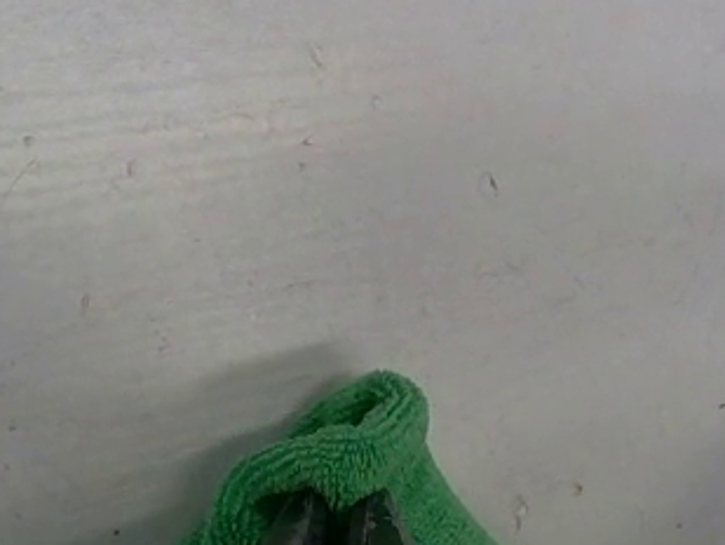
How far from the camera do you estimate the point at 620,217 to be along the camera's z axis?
19.3 cm

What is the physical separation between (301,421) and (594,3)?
104 millimetres

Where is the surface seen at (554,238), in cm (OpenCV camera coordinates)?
(3.9, -0.7, 18.6)

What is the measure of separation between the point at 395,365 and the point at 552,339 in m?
0.036

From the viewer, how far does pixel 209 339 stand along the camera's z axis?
15.5cm

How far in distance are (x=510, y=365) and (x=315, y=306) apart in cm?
4.4

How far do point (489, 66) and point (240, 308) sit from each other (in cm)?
6.8

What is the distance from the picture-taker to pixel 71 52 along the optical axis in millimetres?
146

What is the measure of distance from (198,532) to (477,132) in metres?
0.090

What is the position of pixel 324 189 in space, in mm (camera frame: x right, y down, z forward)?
(-6, -14, 164)

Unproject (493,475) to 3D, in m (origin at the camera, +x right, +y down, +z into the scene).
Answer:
(0.026, 0.041, 0.179)

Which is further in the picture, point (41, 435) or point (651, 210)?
point (651, 210)

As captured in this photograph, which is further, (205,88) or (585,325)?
(585,325)

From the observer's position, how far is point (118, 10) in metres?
0.149

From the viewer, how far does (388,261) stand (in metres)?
0.169

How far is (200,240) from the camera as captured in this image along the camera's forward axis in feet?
0.506

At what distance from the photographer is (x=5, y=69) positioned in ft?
0.465

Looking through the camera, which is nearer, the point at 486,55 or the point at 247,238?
the point at 247,238

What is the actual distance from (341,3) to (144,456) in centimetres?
8.5

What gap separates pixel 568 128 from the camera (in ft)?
0.613

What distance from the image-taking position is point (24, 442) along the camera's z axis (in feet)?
0.465
